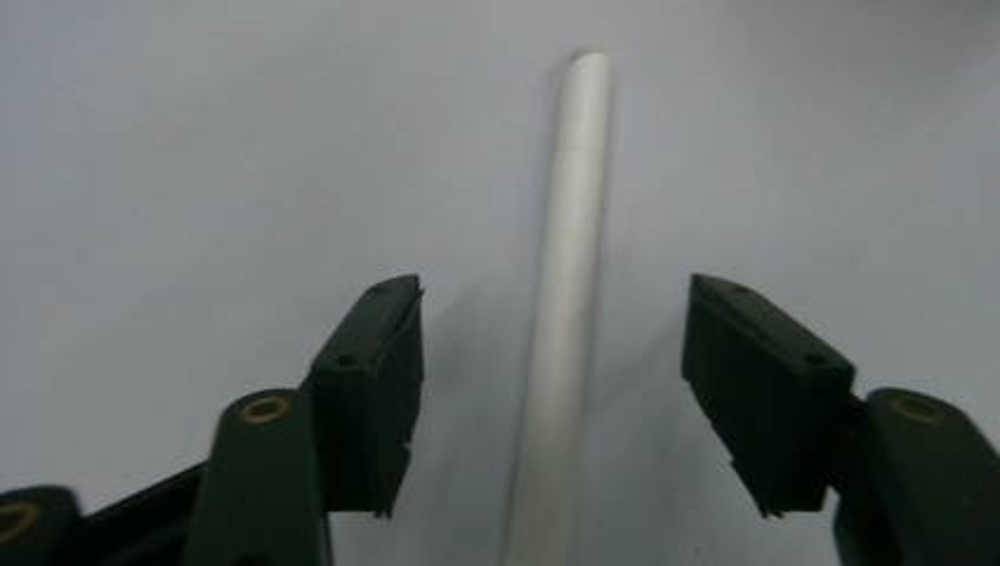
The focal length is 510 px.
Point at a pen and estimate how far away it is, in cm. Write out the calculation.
Position in the image: (571, 237)
Edges: (535, 306), (594, 312)
Size in pixels = sqrt((594 - 535)^2 + (312 - 306)^2) = 59 px
Real size: about 1.4 cm
Depth = focal length * real size / size in pixels = 510 * 1.4 / 59 = 12.1 cm
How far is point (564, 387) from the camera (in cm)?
11.8
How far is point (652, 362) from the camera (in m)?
0.122
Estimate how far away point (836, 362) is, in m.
0.067
